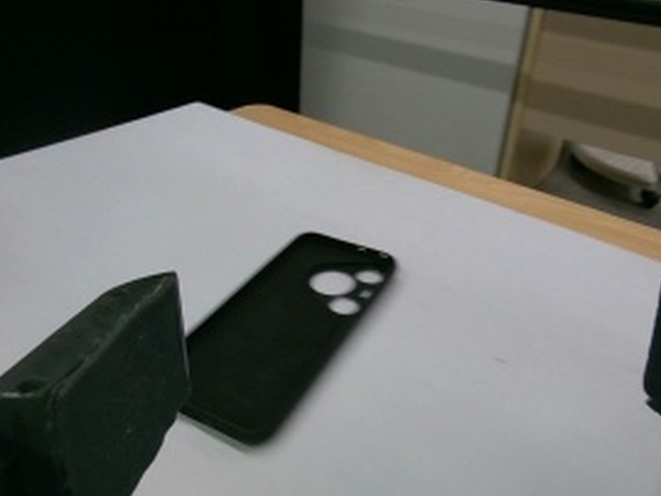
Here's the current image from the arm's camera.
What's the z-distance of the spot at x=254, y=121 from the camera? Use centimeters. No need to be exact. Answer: 66 centimeters
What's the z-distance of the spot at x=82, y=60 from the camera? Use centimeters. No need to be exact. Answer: 122 centimeters
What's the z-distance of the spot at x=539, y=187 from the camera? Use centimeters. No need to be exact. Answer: 188 centimeters
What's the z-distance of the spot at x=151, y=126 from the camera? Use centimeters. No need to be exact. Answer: 58 centimeters
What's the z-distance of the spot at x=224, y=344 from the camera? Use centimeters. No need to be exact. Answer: 30 centimeters
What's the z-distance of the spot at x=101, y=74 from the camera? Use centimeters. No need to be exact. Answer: 128 centimeters
